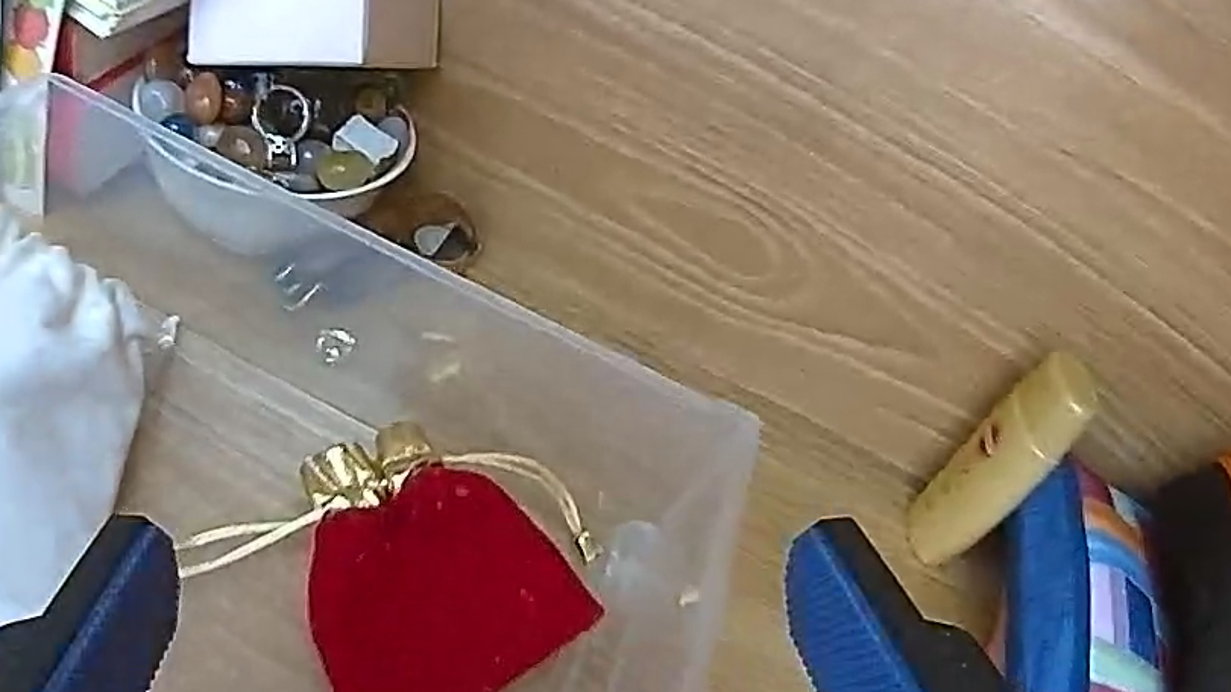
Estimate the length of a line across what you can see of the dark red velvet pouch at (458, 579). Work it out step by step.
Physical size ≈ 7.1 cm
Endpoints: (320, 659), (542, 532)
Size in pixels = √((542 - 320)² + (659 - 532)²) = 256 px
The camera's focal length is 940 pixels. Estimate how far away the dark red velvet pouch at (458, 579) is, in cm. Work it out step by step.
Depth = focal length × physical size / size in pixels = 940 × 7.1 / 256 = 26.1 cm
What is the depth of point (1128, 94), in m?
0.275
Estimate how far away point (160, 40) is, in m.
0.330
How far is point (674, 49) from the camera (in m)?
0.337
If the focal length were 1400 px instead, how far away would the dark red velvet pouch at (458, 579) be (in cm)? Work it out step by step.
Depth = focal length × physical size / size in pixels = 1400 × 7.1 / 256 = 38.8 cm
